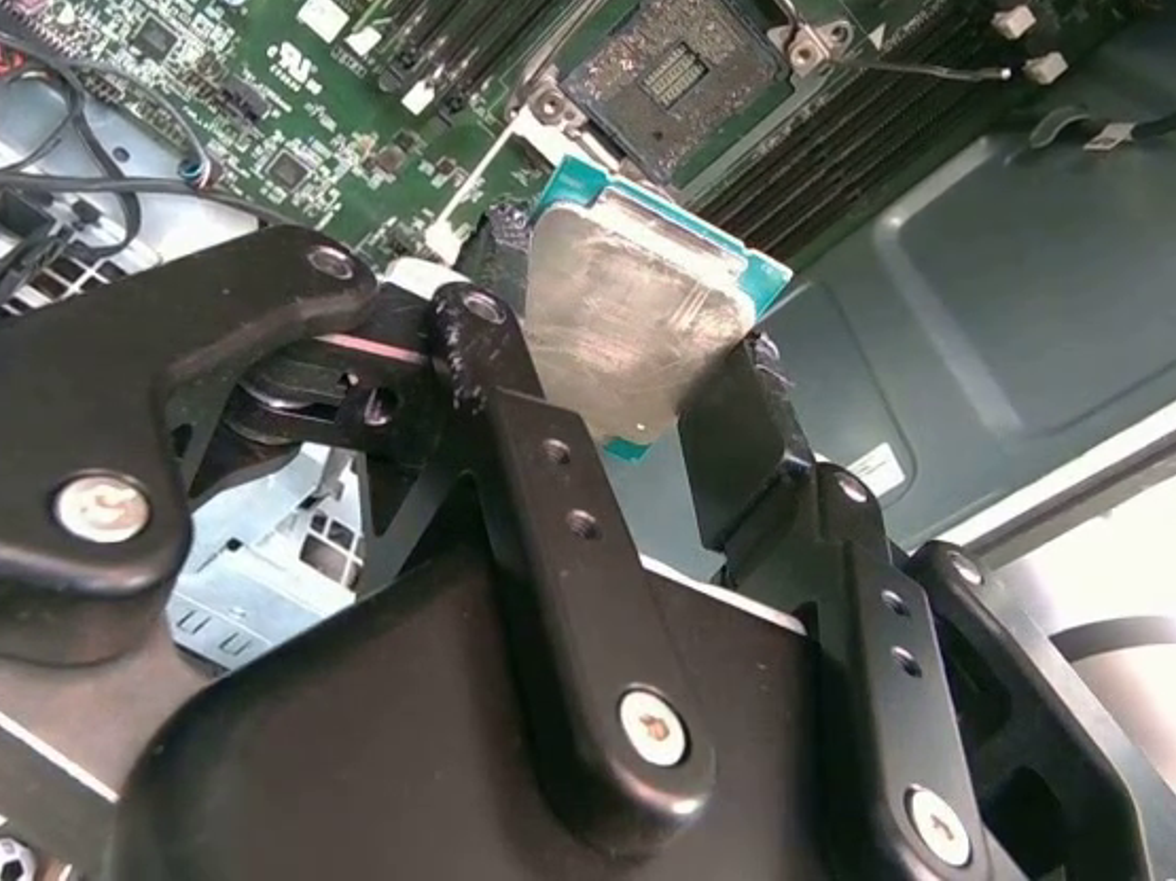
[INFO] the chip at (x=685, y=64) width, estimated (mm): 57
